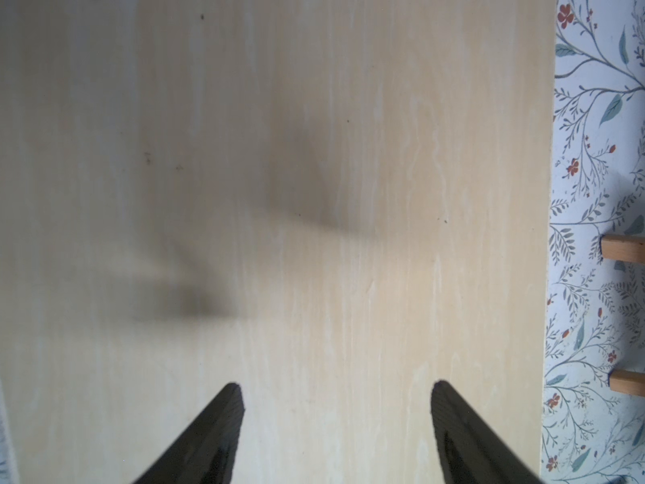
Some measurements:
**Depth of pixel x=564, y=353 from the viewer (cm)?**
26.0 cm

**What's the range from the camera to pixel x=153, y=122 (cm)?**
10.0 cm

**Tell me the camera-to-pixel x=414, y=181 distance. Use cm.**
13.9 cm

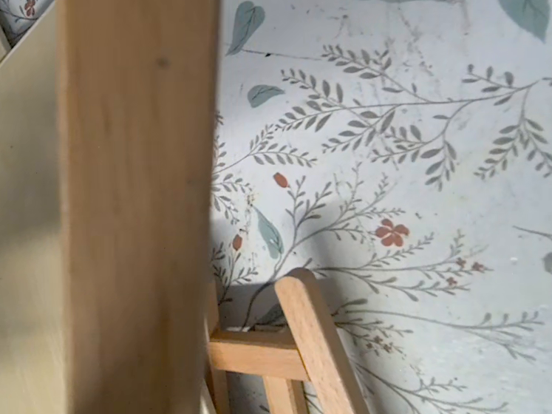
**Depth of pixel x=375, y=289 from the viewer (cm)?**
29.1 cm

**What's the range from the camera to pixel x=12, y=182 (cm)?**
36.5 cm

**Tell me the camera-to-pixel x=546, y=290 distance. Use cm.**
25.9 cm

